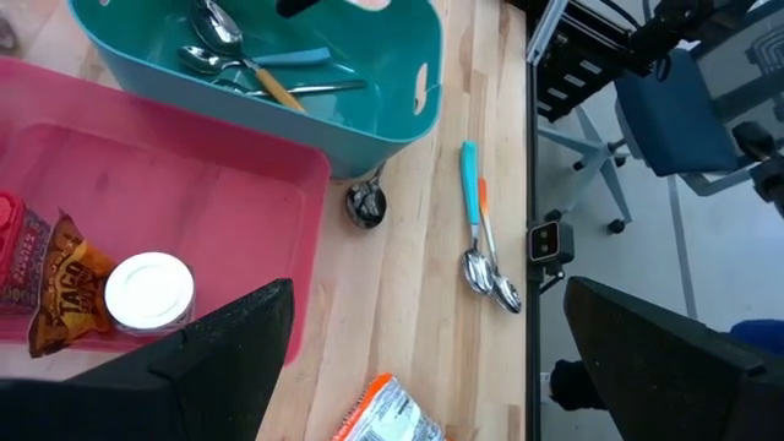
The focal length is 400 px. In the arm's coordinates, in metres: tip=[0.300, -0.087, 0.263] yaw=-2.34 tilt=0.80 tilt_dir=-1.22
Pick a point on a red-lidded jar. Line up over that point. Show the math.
Red-lidded jar: pixel (26, 232)
Going straight down, the gripper lands at: (280, 345)
Offset right in the picture ≈ -0.172 m
Offset up in the picture ≈ 0.061 m
Picture right, in the arm's axes = (cos(yaw), sin(yaw)) = (cos(-2.34), sin(-2.34)) = (-0.696, -0.718)
Picture up, in the arm's axes = (-sin(yaw), cos(yaw)) = (0.718, -0.696)
Move = offset right × picture right + offset up × picture up = -0.172 × (-0.696, -0.718) + 0.061 × (0.718, -0.696) = (0.164, 0.081) m
New position = tip + move = (0.300, -0.087) + (0.164, 0.081) = (0.464, -0.006) m
Length of the move = √(0.164² + 0.081²) = 0.183 m
Lined up before moving (within 0.02 m)? 0.183 ≥ 0.02, so no
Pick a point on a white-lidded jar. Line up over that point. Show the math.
White-lidded jar: pixel (151, 293)
Going straight down, the gripper lands at: (280, 345)
Offset right in the picture ≈ -0.090 m
Offset up in the picture ≈ 0.020 m
Picture right, in the arm's axes = (cos(yaw), sin(yaw)) = (cos(-2.34), sin(-2.34)) = (-0.696, -0.718)
Picture up, in the arm's axes = (-sin(yaw), cos(yaw)) = (0.718, -0.696)
Move = offset right × picture right + offset up × picture up = -0.090 × (-0.696, -0.718) + 0.020 × (0.718, -0.696) = (0.077, 0.051) m
New position = tip + move = (0.300, -0.087) + (0.077, 0.051) = (0.377, -0.036) m
Length of the move = √(0.077² + 0.051²) = 0.092 m
Lined up before moving (within 0.02 m)? 0.092 ≥ 0.02, so no
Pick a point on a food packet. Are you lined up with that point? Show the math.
Food packet: pixel (71, 314)
Going straight down, the gripper lands at: (280, 345)
Offset right in the picture ≈ -0.132 m
Offset up in the picture ≈ 0.010 m
Picture right, in the arm's axes = (cos(yaw), sin(yaw)) = (cos(-2.34), sin(-2.34)) = (-0.696, -0.718)
Picture up, in the arm's axes = (-sin(yaw), cos(yaw)) = (0.718, -0.696)
Move = offset right × picture right + offset up × picture up = -0.132 × (-0.696, -0.718) + 0.010 × (0.718, -0.696) = (0.099, 0.088) m
New position = tip + move = (0.300, -0.087) + (0.099, 0.088) = (0.399, 0.001) m
Length of the move = √(0.099² + 0.088²) = 0.132 m
Lined up (within 0.02 m)? 0.132 ≥ 0.02, so no
